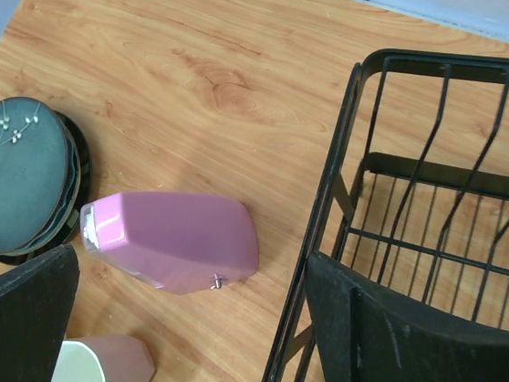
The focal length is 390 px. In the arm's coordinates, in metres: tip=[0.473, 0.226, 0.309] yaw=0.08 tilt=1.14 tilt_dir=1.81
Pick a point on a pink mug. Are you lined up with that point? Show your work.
Pink mug: pixel (105, 368)
Spot straight below the gripper: (294, 285)
Error right in the picture ≈ -0.161 m
Error up in the picture ≈ -0.075 m
Picture right, in the arm's axes = (cos(yaw), sin(yaw)) = (cos(0.08), sin(0.08)) = (0.997, 0.080)
Picture up, in the arm's axes = (-sin(yaw), cos(yaw)) = (-0.080, 0.997)
Move = error right × picture right + error up × picture up = -0.161 × (0.997, 0.080) + (-0.075) × (-0.080, 0.997) = (-0.155, -0.088) m
New position = tip + move = (0.473, 0.226) + (-0.155, -0.088) = (0.318, 0.138) m
Length of the move = √((-0.155)² + (-0.088)²) = 0.178 m
Lined up (within 0.02 m)? 0.178 ≥ 0.02, so no
